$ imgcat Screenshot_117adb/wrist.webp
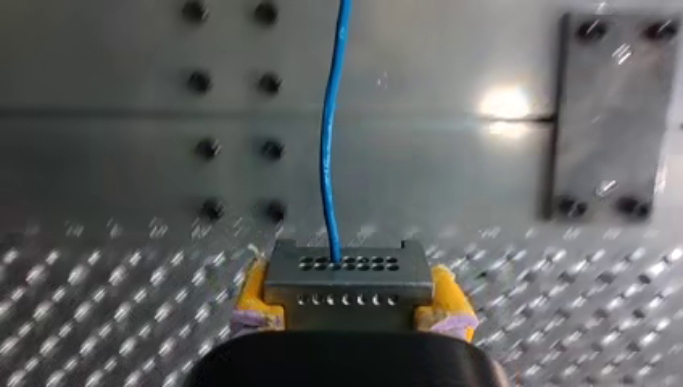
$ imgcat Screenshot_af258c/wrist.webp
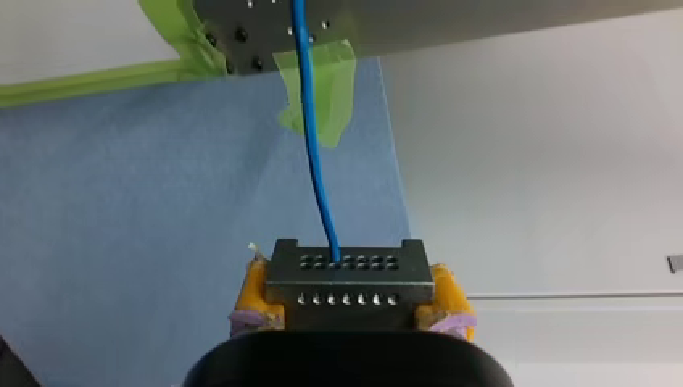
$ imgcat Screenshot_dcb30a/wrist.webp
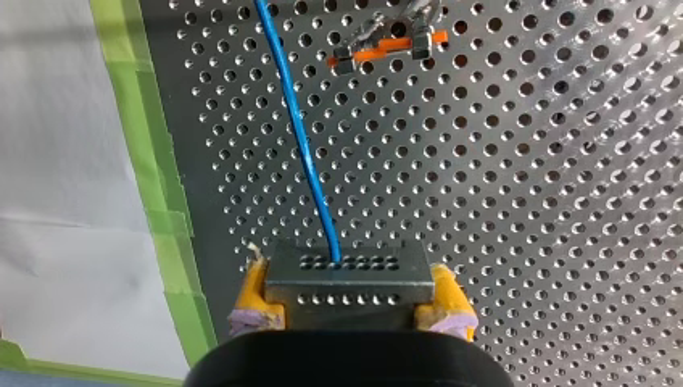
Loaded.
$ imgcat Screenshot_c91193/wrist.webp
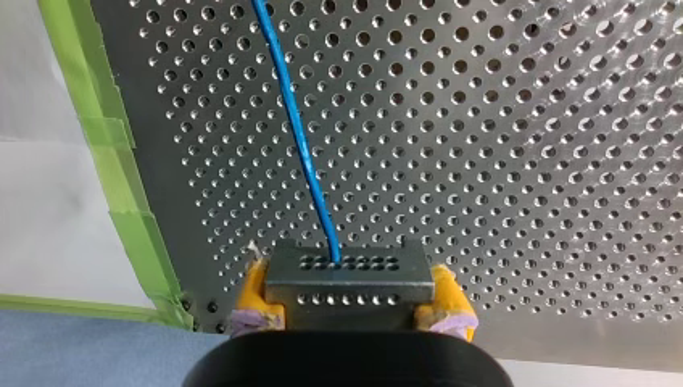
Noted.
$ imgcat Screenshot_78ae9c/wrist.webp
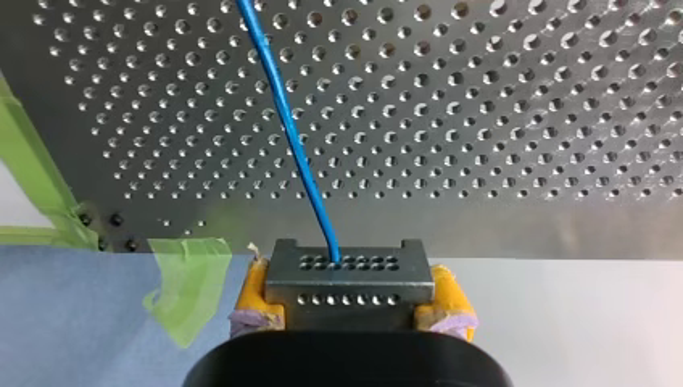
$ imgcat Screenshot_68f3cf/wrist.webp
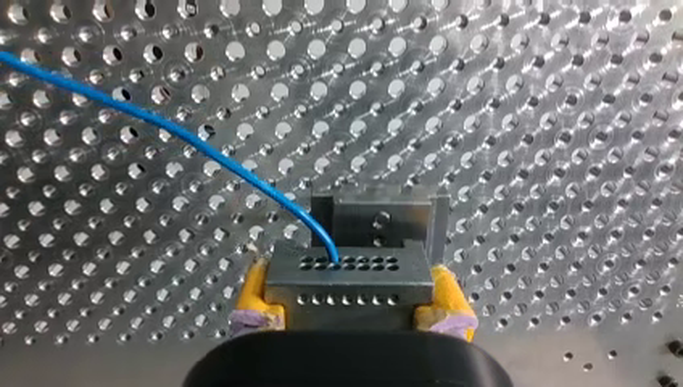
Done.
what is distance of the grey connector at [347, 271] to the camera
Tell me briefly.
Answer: Depth: 4.8 inches.
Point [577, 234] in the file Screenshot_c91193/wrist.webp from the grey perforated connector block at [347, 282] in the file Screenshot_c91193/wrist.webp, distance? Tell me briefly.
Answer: Straight line: 11.8 inches.
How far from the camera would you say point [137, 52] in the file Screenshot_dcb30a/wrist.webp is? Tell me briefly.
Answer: I'd estimate 14.0 inches.
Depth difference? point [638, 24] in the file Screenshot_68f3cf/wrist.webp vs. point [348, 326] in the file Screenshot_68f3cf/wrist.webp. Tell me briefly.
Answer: Looks like 4.5 inches.
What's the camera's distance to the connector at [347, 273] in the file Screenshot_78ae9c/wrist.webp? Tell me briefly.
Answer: Around 4.7 inches.
